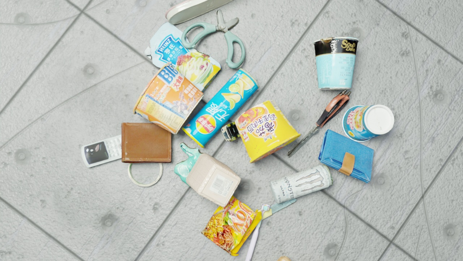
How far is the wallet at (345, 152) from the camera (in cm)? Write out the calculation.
Opposite edges: (321, 145), (372, 167)
Physical span across the view ~ 13.9 cm
Span in pixels = sqrt((372 - 321)**2 + (167 - 145)**2) = 56 px
Focal length ~ 330 px
Depth = focal length * physical span / span in pixels = 330 * 13.9 / 56 = 81.9 cm
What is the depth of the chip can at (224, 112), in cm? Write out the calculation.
Opposite edges: (251, 76), (191, 138)
Physical span across the view ~ 21.5 cm
Span in pixels = sqrt((251 - 191)**2 + (138 - 76)**2) = 86 px
Depth = focal length * physical span / span in pixels = 330 * 21.5 / 86 = 82.5 cm
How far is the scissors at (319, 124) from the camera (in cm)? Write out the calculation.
Opposite edges: (349, 90), (288, 157)
Physical span across the view ~ 22.5 cm
Span in pixels = sqrt((349 - 288)**2 + (157 - 90)**2) = 91 px
Depth = focal length * physical span / span in pixels = 330 * 22.5 / 91 = 81.6 cm
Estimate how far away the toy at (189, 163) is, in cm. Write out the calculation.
Opposite edges: (197, 148), (182, 181)
Physical span across the view ~ 9.1 cm
Span in pixels = sqrt((197 - 182)**2 + (181 - 148)**2) = 36 px
Depth = focal length * physical span / span in pixels = 330 * 9.1 / 36 = 83.4 cm
